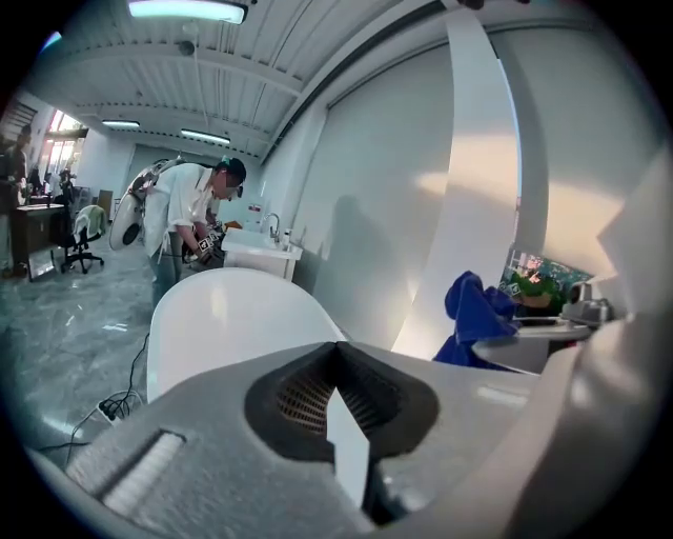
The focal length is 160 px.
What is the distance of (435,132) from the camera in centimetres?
52.9

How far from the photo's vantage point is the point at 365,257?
816mm

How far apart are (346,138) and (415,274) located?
119.9cm

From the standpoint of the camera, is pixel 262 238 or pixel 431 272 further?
pixel 262 238

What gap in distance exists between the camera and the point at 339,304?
0.932m

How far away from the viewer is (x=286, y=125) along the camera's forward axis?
6.807ft

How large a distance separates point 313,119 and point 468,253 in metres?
2.059

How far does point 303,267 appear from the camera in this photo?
1313mm

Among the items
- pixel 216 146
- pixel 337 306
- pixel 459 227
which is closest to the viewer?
pixel 459 227

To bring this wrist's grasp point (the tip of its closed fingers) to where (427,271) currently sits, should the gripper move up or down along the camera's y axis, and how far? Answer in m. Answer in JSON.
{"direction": "up", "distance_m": 0.040}

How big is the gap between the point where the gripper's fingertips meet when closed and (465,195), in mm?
471

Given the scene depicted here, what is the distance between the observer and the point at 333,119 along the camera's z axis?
1296mm

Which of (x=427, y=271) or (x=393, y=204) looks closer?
(x=427, y=271)

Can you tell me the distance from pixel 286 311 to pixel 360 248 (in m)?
0.515

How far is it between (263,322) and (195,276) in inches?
15.45

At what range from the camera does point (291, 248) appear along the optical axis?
3.497 ft

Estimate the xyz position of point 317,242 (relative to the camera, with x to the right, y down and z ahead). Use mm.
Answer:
(-145, -183, 1203)

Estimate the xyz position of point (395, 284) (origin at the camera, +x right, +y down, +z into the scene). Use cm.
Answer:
(26.1, 8.0, 66.3)

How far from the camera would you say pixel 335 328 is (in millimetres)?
666

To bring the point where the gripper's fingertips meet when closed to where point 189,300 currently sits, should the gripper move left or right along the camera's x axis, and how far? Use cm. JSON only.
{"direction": "left", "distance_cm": 61.4}

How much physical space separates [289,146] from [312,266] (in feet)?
5.788

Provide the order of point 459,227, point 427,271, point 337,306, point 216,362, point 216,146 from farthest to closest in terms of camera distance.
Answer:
point 216,146 > point 337,306 > point 216,362 > point 427,271 > point 459,227

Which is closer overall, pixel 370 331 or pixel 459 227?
pixel 459 227

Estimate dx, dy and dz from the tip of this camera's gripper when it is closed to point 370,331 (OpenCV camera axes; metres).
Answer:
(0.162, 0.263, 0.625)

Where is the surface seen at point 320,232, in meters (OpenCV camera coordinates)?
(-0.120, -0.262, 1.185)

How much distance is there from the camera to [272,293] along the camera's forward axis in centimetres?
80.2

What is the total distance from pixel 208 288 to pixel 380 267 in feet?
2.635
